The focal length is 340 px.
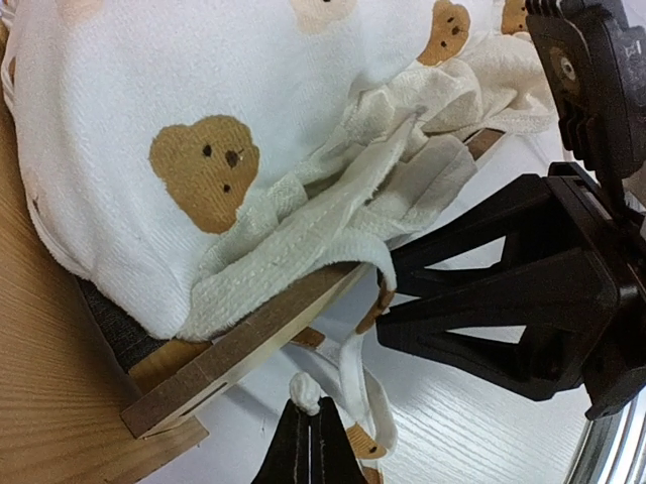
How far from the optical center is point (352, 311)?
0.207 metres

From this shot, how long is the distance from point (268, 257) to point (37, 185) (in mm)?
79

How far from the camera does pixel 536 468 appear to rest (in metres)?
0.168

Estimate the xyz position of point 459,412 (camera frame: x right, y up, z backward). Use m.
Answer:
(0.093, -0.113, -0.185)

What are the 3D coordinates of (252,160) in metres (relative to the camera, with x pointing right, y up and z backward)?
(-0.020, 0.025, -0.109)

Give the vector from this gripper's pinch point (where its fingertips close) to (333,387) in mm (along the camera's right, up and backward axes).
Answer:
(12, -35, -93)

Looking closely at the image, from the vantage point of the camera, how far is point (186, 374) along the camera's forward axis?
92mm

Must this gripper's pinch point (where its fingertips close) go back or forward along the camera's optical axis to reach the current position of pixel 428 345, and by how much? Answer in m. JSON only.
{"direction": "forward", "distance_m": 0.025}

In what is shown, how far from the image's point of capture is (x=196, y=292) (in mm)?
97

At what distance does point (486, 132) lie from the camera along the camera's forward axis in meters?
0.151

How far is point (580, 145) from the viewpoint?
0.089 m

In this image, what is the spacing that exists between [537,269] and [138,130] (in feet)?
0.419

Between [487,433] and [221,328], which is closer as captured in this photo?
[221,328]

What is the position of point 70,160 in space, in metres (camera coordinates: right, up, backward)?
(-0.068, 0.021, -0.077)

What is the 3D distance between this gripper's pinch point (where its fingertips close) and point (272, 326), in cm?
2.9

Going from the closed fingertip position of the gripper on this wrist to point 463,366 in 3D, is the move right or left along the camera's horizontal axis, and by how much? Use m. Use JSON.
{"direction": "right", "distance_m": 0.059}

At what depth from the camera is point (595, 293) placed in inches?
2.94

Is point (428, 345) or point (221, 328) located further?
point (428, 345)

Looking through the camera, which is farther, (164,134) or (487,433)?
(487,433)

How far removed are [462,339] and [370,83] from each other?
109 millimetres

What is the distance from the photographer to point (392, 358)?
0.198 meters

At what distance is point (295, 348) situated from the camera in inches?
7.62

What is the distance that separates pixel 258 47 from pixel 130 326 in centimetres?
10.6

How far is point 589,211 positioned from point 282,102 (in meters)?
0.119

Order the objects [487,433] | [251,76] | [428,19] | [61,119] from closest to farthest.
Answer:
[61,119] < [251,76] < [428,19] < [487,433]

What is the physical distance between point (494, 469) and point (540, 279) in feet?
0.552

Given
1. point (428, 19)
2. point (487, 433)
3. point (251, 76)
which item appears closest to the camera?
point (251, 76)
